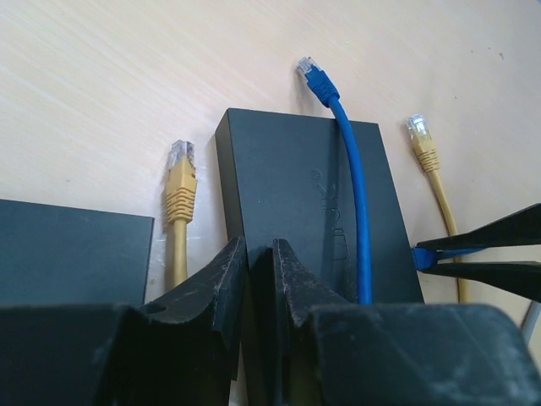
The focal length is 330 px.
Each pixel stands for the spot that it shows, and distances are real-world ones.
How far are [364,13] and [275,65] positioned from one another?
0.383ft

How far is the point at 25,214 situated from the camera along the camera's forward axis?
0.11 m

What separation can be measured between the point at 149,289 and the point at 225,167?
0.07 meters

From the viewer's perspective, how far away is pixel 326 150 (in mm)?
181

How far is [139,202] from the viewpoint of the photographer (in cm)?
15.3

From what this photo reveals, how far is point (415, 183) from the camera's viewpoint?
0.773 feet

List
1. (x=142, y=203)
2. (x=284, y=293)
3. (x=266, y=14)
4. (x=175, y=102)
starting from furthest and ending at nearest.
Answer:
(x=266, y=14)
(x=175, y=102)
(x=142, y=203)
(x=284, y=293)

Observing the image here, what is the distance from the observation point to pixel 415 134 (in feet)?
0.79

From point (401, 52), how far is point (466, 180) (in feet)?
0.39

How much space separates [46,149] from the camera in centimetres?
14.3

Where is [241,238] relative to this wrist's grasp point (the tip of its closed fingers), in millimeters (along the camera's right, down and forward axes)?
(-7, -3, -10)

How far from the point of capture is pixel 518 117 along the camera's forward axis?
0.33 meters

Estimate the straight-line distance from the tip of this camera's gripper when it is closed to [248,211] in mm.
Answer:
16

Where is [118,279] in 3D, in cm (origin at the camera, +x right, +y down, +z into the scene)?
(-5.6, 2.6, 11.9)

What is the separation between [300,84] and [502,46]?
0.952ft

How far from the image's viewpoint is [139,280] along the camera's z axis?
0.12m

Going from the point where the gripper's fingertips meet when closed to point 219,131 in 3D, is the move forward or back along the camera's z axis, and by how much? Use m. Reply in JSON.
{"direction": "forward", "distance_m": 0.021}

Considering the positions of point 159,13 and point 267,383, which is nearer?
point 267,383

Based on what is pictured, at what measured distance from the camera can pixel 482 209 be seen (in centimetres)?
26.0

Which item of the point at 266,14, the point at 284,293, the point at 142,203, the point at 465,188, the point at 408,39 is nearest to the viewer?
the point at 284,293

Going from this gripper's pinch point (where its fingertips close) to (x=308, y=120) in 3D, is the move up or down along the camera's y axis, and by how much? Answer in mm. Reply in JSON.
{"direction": "up", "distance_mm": 64}

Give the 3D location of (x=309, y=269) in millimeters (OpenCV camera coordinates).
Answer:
(17, 29, 155)

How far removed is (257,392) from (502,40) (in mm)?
435

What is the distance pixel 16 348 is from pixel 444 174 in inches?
10.76

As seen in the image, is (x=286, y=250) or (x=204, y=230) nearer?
(x=286, y=250)

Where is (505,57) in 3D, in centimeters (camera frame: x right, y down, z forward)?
(25.2, -16.3, 35.5)

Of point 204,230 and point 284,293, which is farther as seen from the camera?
point 204,230
